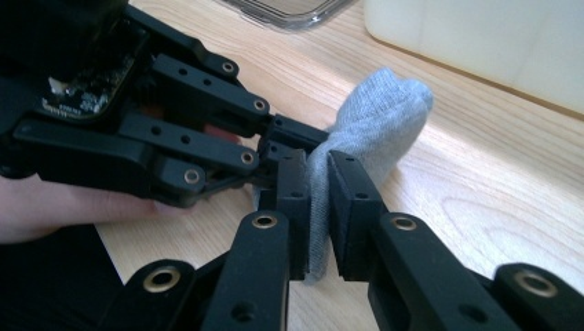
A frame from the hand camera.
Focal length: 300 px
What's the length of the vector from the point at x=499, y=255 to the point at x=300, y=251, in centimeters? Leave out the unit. 9.7
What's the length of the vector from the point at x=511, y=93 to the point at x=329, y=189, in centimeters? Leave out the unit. 14.4
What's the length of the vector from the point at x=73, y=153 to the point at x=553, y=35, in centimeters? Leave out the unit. 19.3
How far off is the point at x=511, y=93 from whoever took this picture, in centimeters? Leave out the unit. 16.7
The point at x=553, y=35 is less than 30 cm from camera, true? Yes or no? yes
